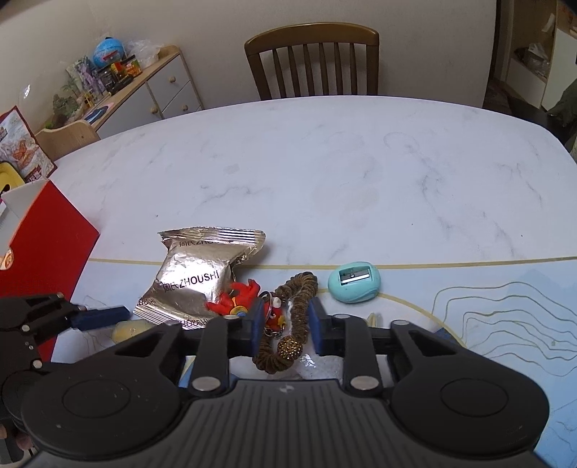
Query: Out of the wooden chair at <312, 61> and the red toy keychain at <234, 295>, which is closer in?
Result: Should be the red toy keychain.
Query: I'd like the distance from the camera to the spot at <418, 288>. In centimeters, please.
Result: It's about 19 centimeters away.
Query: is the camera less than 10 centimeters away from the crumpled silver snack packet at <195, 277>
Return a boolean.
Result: False
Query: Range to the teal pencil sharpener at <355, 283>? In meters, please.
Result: The camera is 0.18 meters from the teal pencil sharpener at <355, 283>.
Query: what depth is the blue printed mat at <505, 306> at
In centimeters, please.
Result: Looks like 16 centimeters.
